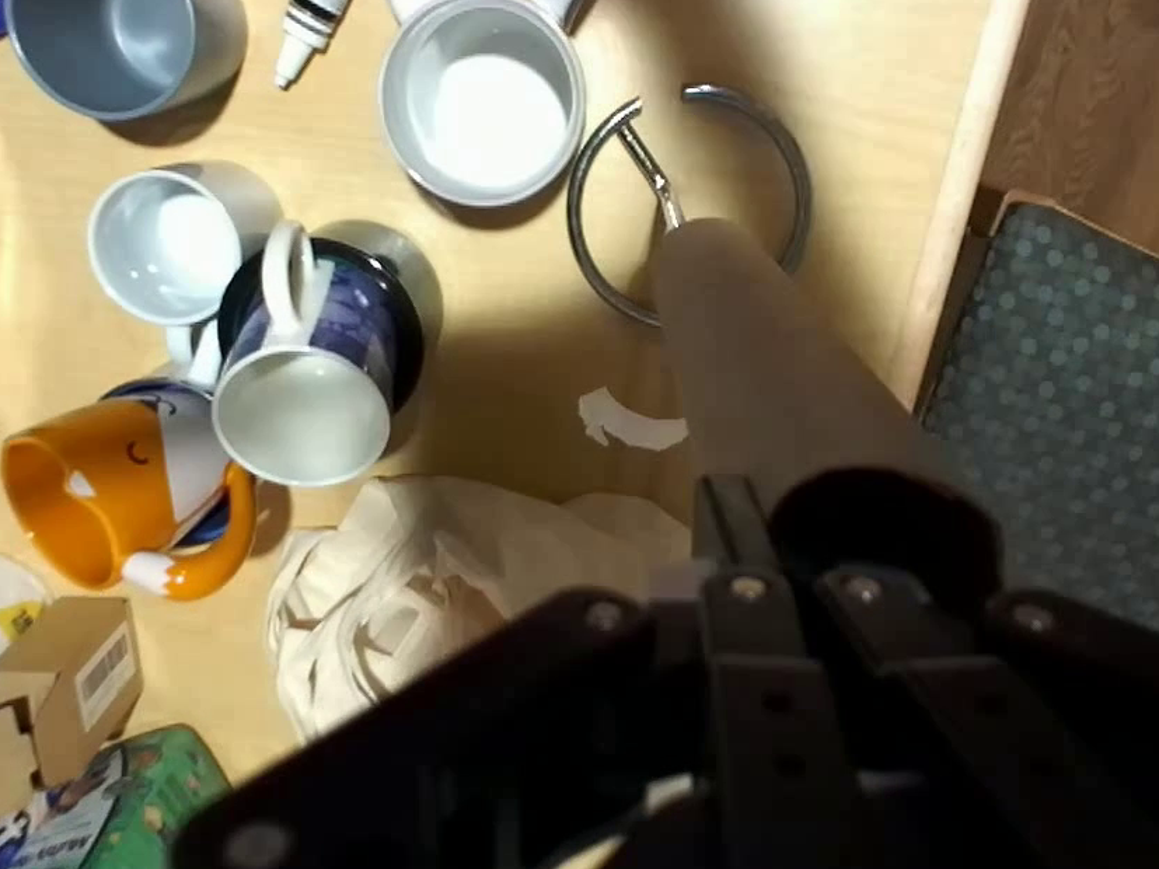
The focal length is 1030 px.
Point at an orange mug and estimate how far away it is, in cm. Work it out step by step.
Position in the image: (115, 473)
Endpoints: (93, 404), (175, 597)
Apparent size = sqrt((175 - 93)^2 + (597 - 404)^2) = 210 px
Actual size: about 10.2 cm
Depth = focal length * actual size / apparent size = 1030 * 10.2 / 210 = 50.0 cm
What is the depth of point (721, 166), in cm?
56.2
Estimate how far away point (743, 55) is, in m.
0.54
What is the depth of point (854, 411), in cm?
17.7
